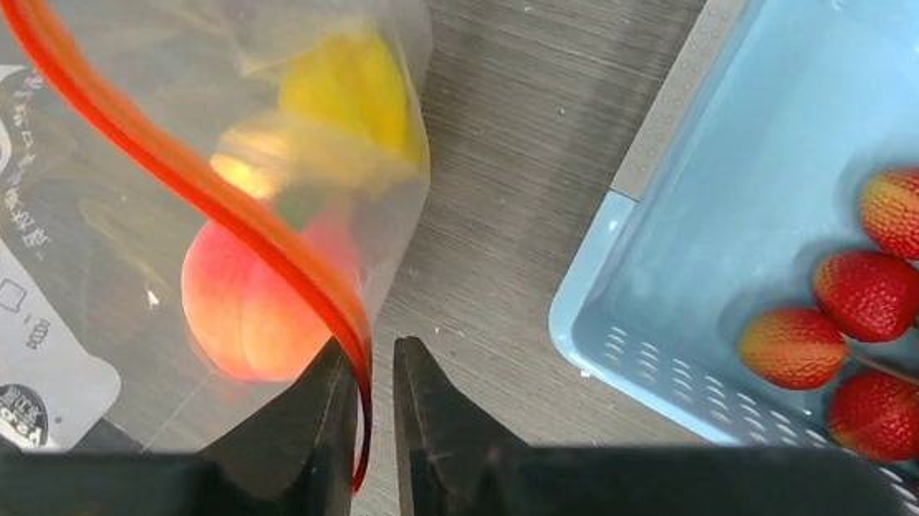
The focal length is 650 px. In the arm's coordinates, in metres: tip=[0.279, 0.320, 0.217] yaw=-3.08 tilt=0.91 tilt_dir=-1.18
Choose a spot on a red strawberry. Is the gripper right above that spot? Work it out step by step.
Red strawberry: pixel (868, 291)
Going straight down, the gripper lands at: (529, 293)
Offset right in the image ≈ 0.138 m
Offset up in the image ≈ 0.007 m
Image right, in the arm's axes = (cos(yaw), sin(yaw)) = (cos(-3.08), sin(-3.08)) = (-0.998, -0.062)
Image up, in the arm's axes = (-sin(yaw), cos(yaw)) = (0.062, -0.998)
Move = offset right × image right + offset up × image up = 0.138 × (-0.998, -0.062) + 0.007 × (0.062, -0.998) = (-0.137, -0.016) m
New position = tip + move = (0.279, 0.320) + (-0.137, -0.016) = (0.142, 0.304) m
Length of the move = √((-0.137)² + (-0.016)²) = 0.138 m
Lined up (within 0.02 m)? 0.138 ≥ 0.02, so no
